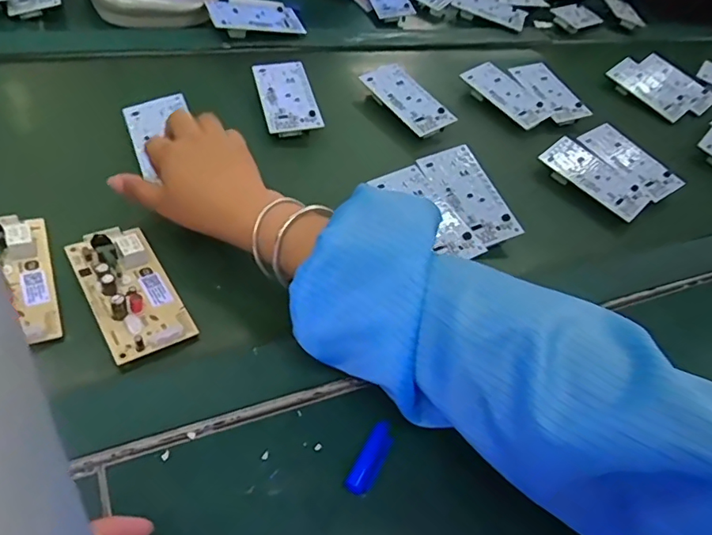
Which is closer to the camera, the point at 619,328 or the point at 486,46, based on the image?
the point at 619,328

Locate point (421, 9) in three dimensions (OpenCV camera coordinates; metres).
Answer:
(0.099, -0.392, 0.790)

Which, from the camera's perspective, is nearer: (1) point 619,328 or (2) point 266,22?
(1) point 619,328

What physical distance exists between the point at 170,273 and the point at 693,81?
80.0 centimetres

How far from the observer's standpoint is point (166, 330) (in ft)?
1.171

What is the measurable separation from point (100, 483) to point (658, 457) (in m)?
0.287

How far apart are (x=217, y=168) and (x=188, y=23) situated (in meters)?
0.320

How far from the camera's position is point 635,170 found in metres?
0.587

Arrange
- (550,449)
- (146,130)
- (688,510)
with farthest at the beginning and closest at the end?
(146,130)
(550,449)
(688,510)

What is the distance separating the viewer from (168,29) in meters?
0.605

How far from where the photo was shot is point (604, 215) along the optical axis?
0.542m

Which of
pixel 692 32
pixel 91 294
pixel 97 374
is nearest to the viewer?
pixel 97 374

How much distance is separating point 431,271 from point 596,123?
0.487 metres

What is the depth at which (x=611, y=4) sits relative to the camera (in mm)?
923

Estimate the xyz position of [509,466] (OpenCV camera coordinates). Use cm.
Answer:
(8.9, 11.6, 30.3)

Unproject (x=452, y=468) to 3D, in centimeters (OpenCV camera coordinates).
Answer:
(7.0, 14.6, 37.8)

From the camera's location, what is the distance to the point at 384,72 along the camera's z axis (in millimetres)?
604

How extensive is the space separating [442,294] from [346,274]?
0.057m

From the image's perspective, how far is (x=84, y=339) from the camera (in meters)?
0.341

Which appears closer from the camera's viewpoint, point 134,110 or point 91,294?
point 91,294

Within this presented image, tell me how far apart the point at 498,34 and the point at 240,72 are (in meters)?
0.429

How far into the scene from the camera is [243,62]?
581mm

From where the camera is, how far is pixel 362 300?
308 millimetres
